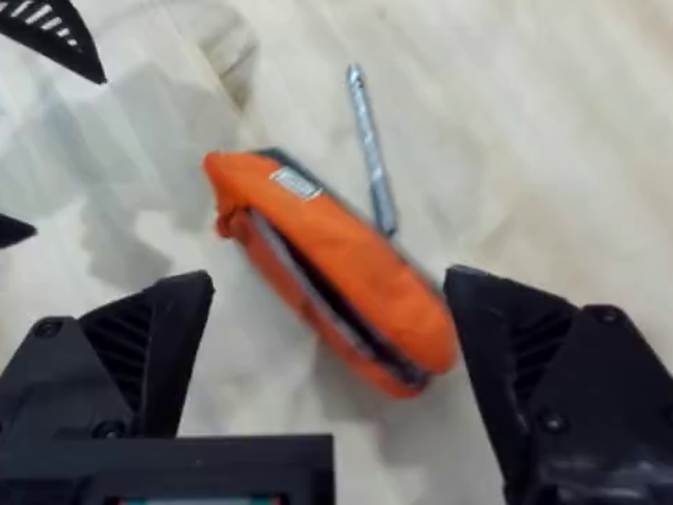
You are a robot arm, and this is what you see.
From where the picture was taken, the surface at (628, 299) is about 37.8 centimetres away.
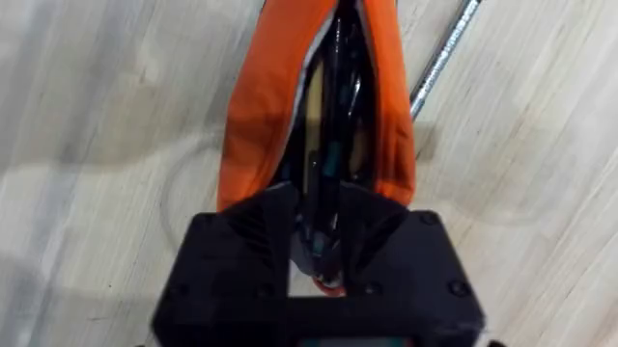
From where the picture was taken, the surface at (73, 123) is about 26.4 centimetres away.
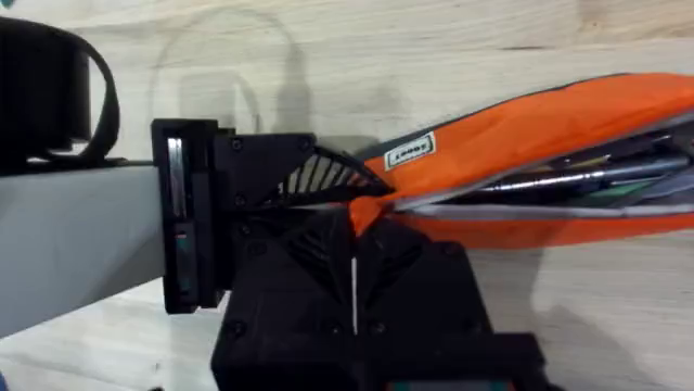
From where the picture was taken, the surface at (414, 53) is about 30.8 centimetres away.
